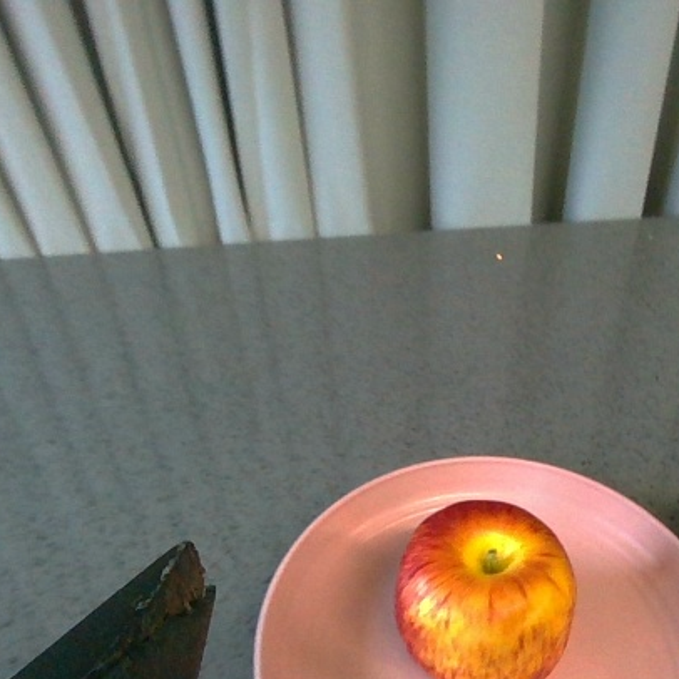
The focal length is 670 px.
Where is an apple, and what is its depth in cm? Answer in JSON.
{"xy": [485, 586], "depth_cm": 23.9}
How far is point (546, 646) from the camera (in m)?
0.24
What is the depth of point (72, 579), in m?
0.33
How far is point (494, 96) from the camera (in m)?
0.55
